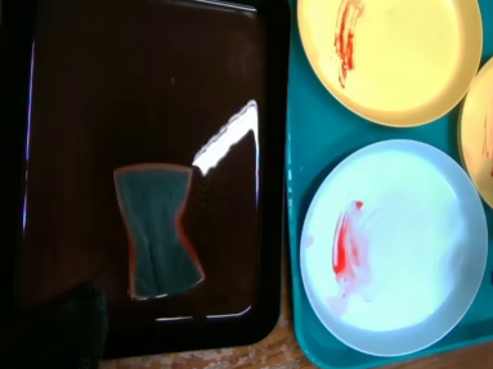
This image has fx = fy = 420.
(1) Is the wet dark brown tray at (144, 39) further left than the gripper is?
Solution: Yes.
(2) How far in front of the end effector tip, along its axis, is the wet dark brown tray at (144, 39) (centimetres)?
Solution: Approx. 25.0 centimetres.
